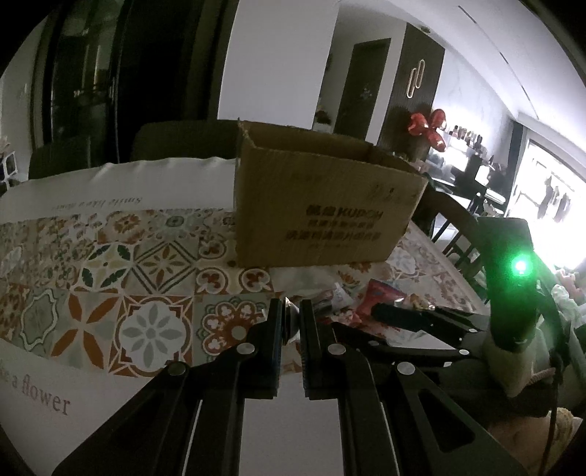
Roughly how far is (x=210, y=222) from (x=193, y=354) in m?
0.21

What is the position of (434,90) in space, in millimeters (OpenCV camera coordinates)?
(1757, -1935, 1798)

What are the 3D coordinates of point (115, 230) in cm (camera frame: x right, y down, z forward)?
(-27.9, -3.0, 27.9)

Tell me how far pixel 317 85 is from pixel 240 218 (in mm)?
1338

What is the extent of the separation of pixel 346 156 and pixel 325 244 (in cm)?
17.5

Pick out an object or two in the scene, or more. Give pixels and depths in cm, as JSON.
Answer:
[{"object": "open brown cardboard box", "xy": [322, 204], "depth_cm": 23.4}]

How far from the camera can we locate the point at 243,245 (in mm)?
248

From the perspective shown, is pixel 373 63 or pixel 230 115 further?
pixel 373 63

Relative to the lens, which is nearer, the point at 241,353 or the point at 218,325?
the point at 241,353

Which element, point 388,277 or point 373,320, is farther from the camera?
point 388,277

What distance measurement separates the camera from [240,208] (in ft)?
0.74

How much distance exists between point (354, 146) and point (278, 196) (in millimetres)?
212

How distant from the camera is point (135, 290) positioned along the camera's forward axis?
212mm

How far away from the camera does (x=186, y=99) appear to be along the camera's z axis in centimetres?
111.6

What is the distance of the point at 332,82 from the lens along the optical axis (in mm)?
3011

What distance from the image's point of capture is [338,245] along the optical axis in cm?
28.4

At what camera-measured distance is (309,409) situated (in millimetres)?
157

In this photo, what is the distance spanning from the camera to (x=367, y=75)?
2.19 m
